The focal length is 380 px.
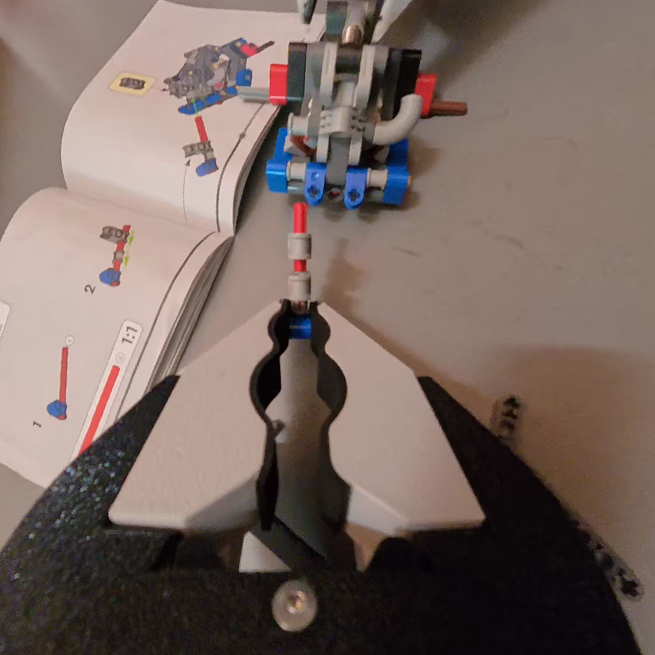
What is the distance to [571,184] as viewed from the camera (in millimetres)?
163

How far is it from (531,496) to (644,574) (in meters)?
0.093

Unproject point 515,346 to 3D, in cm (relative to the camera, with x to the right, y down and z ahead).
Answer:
(6.9, 0.8, 14.7)

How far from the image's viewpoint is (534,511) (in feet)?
0.221

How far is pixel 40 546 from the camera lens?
0.179 ft

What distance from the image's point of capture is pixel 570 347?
14.5 cm

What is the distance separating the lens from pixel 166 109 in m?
0.185

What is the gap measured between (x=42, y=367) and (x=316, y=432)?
126 mm

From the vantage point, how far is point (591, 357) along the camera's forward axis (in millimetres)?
143

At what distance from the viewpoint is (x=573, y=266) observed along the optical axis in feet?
0.504

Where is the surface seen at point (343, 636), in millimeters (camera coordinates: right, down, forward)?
(2, 39, 46)

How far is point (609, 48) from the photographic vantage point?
179 mm

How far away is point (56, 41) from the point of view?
0.235 meters

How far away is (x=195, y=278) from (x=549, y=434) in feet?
0.484

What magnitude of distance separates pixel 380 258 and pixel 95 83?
0.178 m

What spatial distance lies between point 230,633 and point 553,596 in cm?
4.6

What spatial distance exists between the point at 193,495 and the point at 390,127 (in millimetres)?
135

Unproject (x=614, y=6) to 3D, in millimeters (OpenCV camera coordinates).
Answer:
(125, -140, 185)
